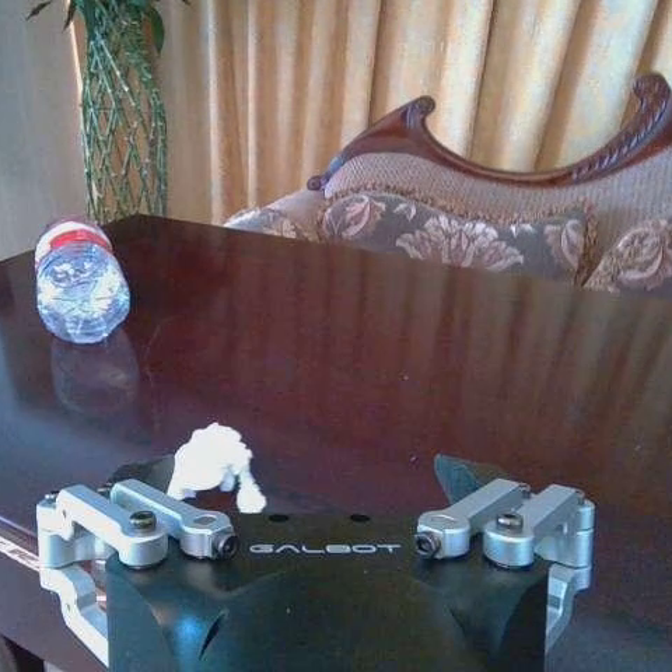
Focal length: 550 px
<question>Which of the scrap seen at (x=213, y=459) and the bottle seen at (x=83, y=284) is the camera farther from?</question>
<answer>bottle</answer>
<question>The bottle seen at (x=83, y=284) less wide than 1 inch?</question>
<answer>no</answer>
